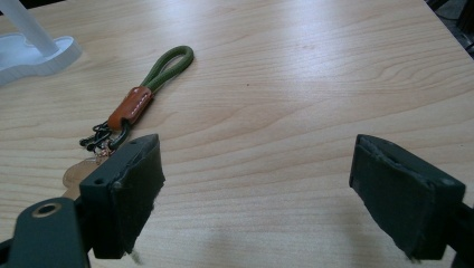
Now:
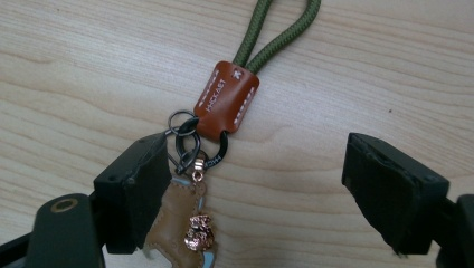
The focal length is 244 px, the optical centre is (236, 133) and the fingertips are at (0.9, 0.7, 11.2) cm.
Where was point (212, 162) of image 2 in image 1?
[115, 142]
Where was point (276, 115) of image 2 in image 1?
[167, 109]
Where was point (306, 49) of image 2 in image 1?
[188, 75]
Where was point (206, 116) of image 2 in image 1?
[113, 116]
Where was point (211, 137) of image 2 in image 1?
[116, 127]
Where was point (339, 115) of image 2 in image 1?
[210, 97]
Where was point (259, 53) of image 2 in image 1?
[156, 78]
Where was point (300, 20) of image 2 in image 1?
[180, 61]
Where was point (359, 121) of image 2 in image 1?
[226, 96]
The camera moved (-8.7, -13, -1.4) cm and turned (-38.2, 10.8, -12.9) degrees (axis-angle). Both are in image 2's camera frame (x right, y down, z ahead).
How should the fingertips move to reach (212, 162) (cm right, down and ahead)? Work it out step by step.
In image 1: (115, 142)
Lens distortion: small
Corrected for the turn = (115, 142) rotated by (38.2, -10.8, 12.9) degrees = (23, -112)
Disparity in y = -112 − 162 = -274 px
Pixels from centre = -112 − 133 = -245 px
Depth = (focal length × move down − pixels from centre × move ahead) ÷ disparity = (244 × (-13) − (-245) × (-1.4)) ÷ (-274) = (-3172 − 343) ÷ (-274) = -3515 ÷ (-274) = 12.8 cm
Right of the camera = (x − centre x) × depth ÷ focal length = (212 − 236) × 12.8 ÷ 244 = -1.3 cm
Down from the camera = (y − centre y) × depth ÷ focal length = (162 − 133) × 12.8 ÷ 244 = 1.5 cm
From the fingertips = (right, down, depth) − fingertips = (-1.3, 1.5, 12.8) − (0.9, 0.7, 11.2) = (-2.2, 0.8, 1.6) cm
Between the fingers? maybe
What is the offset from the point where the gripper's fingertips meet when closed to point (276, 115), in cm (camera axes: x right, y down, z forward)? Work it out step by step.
In image 1: (167, 109)
Lens distortion: small
Corrected for the turn = (167, 109) rotated by (38.2, -10.8, 12.9) degrees = (105, -150)
Disparity in y = -150 − 115 = -265 px
Pixels from centre = -150 − 133 = -283 px
Depth = (focal length × move down − pixels from centre × move ahead) ÷ disparity = (244 × (-13) − (-283) × (-1.4)) ÷ (-265) = (-3172 − 396.2) ÷ (-265) = -3568.2 ÷ (-265) = 13.5 cm
Right of the camera = (x − centre x) × depth ÷ focal length = (276 − 236) × 13.5 ÷ 244 = 2.2 cm
Down from the camera = (y − centre y) × depth ÷ focal length = (115 − 133) × 13.5 ÷ 244 = -1.0 cm
From the fingertips = (right, down, depth) − fingertips = (2.2, -1.0, 13.5) − (0.9, 0.7, 11.2) = (1.3, -1.7, 2.3) cm
Between the fingers? no
